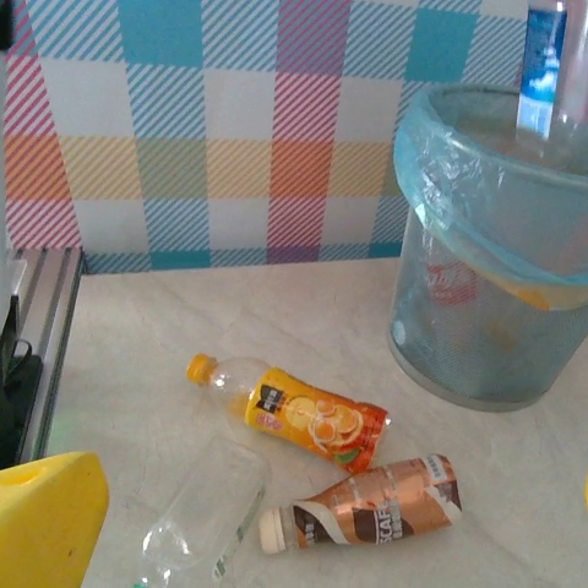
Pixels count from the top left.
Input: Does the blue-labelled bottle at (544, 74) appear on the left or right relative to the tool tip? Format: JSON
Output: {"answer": "right"}
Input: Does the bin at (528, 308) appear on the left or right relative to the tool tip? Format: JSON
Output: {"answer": "right"}
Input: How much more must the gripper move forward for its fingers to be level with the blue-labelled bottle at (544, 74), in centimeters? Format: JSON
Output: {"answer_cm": 33.4}
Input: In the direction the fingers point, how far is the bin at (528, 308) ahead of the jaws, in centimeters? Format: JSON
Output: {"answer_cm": 30.3}
